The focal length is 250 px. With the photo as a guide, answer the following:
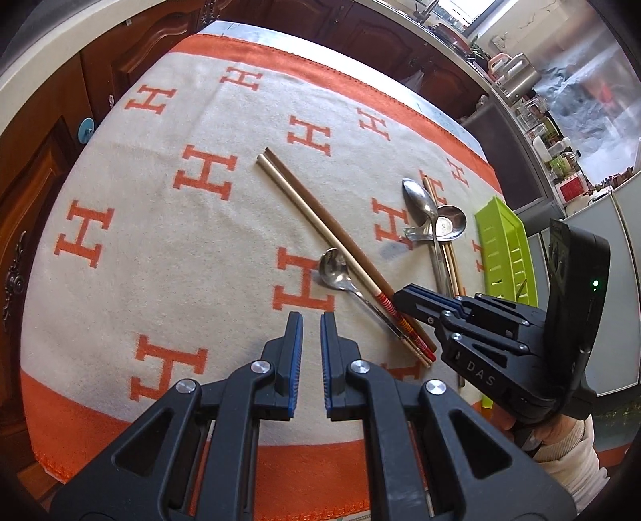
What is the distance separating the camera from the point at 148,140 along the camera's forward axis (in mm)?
158

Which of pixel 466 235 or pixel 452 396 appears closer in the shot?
pixel 452 396

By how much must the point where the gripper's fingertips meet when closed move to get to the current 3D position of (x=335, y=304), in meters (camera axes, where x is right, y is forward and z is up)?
(0.016, 0.047, -0.004)

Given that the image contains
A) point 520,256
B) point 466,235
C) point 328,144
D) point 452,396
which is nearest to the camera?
point 452,396

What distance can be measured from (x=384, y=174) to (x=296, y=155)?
0.101 meters

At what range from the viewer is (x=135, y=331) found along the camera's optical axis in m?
0.117

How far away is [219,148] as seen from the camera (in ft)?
0.599

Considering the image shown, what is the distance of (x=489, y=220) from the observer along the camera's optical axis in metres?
0.286

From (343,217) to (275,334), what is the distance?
11.1 centimetres

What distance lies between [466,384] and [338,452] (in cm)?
16.3

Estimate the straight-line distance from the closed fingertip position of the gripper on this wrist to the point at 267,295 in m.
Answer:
0.043

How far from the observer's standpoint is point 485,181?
39.3cm

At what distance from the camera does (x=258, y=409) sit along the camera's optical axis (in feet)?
0.213

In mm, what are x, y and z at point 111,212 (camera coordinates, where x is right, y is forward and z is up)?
(-145, 131, 28)

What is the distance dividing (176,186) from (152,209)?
2.6 cm

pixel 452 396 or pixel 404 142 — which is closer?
pixel 452 396

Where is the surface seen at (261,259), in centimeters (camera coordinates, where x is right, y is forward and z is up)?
(-3.6, 16.7, -0.5)

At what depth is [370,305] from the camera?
186 mm

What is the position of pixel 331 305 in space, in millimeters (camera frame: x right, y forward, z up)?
(12, 176, -39)

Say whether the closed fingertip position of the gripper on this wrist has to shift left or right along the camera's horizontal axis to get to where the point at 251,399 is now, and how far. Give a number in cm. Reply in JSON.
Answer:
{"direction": "left", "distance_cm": 1.9}

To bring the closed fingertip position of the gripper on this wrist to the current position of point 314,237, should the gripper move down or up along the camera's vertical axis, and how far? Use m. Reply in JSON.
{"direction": "up", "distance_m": 0.046}

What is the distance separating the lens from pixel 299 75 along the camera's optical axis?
264 mm

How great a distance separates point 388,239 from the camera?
0.721 feet

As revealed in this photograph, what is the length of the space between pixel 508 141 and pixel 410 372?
1012 mm

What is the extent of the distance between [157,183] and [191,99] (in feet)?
0.351

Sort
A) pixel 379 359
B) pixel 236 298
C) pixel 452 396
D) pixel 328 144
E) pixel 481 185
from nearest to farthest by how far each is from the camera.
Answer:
pixel 452 396
pixel 236 298
pixel 379 359
pixel 328 144
pixel 481 185
